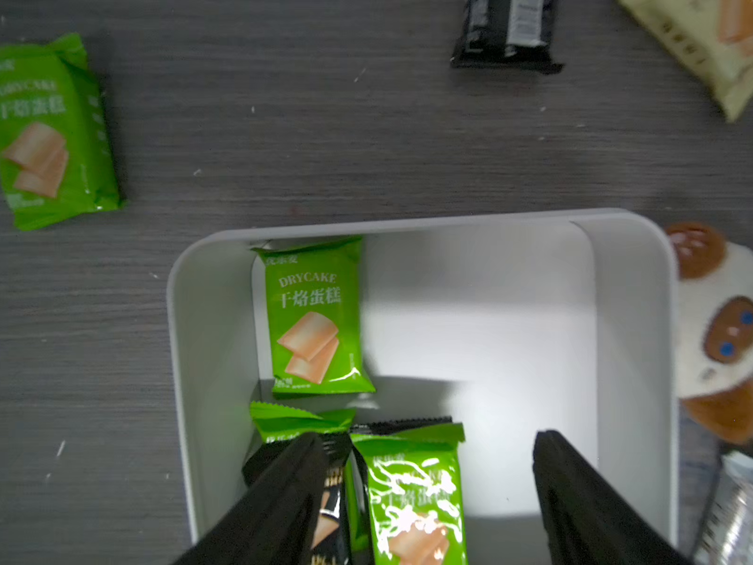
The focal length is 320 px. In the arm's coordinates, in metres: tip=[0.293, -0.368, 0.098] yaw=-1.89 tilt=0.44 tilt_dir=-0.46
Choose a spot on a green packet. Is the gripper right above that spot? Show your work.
Green packet: pixel (313, 318)
Spot straight below the gripper: (409, 372)
Offset right in the picture ≈ -0.045 m
Offset up in the picture ≈ 0.030 m
Picture right, in the arm's axes = (cos(yaw), sin(yaw)) = (cos(-1.89), sin(-1.89)) = (-0.314, -0.949)
Picture up, in the arm's axes = (-sin(yaw), cos(yaw)) = (0.949, -0.314)
Move = offset right * picture right + offset up * picture up = -0.045 * (-0.314, -0.949) + 0.030 * (0.949, -0.314) = (0.043, 0.033) m
Goal = tip + move = (0.293, -0.368) + (0.043, 0.033) = (0.336, -0.335) m
Distance to move = sqrt(0.043^2 + 0.033^2) = 0.054 m
Lined up (within 0.02 m)? 0.054 >= 0.02, so no
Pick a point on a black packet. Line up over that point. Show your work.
Black packet: pixel (332, 504)
Spot straight below the gripper: (409, 372)
Offset right in the picture ≈ -0.035 m
Offset up in the picture ≈ -0.042 m
Picture right, in the arm's axes = (cos(yaw), sin(yaw)) = (cos(-1.89), sin(-1.89)) = (-0.314, -0.949)
Picture up, in the arm's axes = (-sin(yaw), cos(yaw)) = (0.949, -0.314)
Move = offset right * picture right + offset up * picture up = -0.035 * (-0.314, -0.949) + (-0.042) * (0.949, -0.314) = (-0.029, 0.046) m
Goal = tip + move = (0.293, -0.368) + (-0.029, 0.046) = (0.264, -0.322) m
Distance to move = sqrt((-0.029)^2 + 0.046^2) = 0.054 m
Lined up before the move (within 0.02 m)? 0.054 >= 0.02, so no
